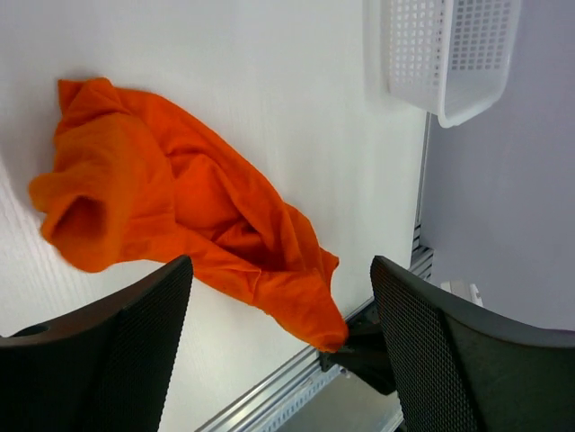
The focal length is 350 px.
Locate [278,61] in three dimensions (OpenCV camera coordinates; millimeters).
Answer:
(-11, -177, 398)

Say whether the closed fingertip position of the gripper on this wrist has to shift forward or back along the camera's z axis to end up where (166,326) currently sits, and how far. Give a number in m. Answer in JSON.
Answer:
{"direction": "back", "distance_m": 0.035}

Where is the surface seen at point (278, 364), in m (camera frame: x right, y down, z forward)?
(-0.015, 0.235, 0.566)

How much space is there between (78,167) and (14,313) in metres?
0.150

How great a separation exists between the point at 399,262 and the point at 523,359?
737 mm

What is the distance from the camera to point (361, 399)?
0.829 metres

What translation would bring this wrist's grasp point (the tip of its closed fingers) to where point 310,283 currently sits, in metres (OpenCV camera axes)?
(0.028, 0.055, 0.246)

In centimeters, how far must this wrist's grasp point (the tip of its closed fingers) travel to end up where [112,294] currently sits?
6.9

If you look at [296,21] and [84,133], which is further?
[296,21]

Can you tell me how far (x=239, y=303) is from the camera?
1.529 feet

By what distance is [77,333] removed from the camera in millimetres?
69

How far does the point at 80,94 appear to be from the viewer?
268 mm

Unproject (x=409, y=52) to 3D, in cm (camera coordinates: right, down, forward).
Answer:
(16.9, -23.1, 48.9)

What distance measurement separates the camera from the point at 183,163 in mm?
343

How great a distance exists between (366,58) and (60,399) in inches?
20.85

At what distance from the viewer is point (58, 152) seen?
0.816ft

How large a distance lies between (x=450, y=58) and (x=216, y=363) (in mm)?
652

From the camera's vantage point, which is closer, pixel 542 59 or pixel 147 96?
pixel 147 96

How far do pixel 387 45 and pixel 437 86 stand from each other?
0.109 m

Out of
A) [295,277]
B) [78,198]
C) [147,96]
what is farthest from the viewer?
[295,277]

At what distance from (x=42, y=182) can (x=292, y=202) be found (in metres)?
0.297

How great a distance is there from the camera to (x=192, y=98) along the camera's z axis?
0.342m

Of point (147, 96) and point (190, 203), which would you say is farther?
point (190, 203)

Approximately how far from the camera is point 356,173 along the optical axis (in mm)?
561

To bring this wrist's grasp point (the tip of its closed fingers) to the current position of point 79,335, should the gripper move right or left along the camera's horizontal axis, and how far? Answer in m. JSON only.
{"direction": "left", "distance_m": 0.037}

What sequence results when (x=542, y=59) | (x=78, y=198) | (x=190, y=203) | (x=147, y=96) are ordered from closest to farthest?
(x=78, y=198) → (x=147, y=96) → (x=190, y=203) → (x=542, y=59)

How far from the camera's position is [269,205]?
394mm
